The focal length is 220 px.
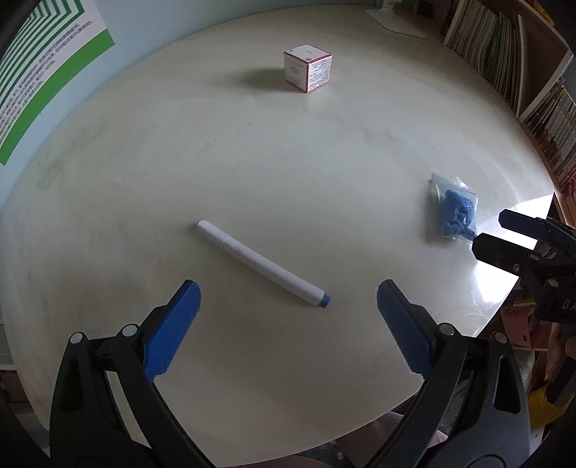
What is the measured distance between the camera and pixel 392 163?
8.01 inches

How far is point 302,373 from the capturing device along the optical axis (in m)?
0.153

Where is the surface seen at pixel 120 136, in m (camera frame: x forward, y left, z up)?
(0.233, 0.242, 0.129)

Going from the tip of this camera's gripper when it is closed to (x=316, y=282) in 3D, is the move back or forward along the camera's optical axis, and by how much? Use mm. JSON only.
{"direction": "forward", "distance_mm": 44}

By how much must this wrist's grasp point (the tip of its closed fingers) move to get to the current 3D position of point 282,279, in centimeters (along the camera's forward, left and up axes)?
(4.3, 0.5, -0.7)

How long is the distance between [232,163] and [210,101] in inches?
4.34

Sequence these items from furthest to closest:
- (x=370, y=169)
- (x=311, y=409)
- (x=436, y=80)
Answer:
(x=436, y=80)
(x=370, y=169)
(x=311, y=409)

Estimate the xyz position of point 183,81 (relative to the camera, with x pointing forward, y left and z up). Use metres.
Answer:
(0.256, 0.160, 0.220)

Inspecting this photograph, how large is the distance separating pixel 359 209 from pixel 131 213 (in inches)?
9.21

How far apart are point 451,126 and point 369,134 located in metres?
0.143

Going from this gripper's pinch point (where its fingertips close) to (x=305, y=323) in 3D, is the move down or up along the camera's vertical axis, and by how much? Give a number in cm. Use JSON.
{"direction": "down", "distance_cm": 4.3}

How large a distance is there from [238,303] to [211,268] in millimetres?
38

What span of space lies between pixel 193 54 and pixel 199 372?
467mm

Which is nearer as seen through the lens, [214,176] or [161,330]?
[161,330]

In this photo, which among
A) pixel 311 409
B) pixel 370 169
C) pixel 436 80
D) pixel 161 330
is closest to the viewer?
pixel 161 330

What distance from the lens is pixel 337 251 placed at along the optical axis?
18.1cm

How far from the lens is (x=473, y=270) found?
16.9 cm

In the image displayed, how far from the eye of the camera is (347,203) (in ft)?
0.631

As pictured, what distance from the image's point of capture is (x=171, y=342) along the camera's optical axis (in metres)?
0.074

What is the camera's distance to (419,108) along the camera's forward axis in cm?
22.9

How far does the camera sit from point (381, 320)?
0.163 m

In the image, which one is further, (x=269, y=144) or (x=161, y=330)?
(x=269, y=144)

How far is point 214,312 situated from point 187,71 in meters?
0.348

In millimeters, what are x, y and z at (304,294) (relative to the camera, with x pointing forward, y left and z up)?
(170, -13, -54)

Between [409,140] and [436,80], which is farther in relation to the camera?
[436,80]

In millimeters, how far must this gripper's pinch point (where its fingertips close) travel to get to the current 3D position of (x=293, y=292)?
45

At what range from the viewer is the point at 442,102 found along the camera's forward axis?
0.236 m
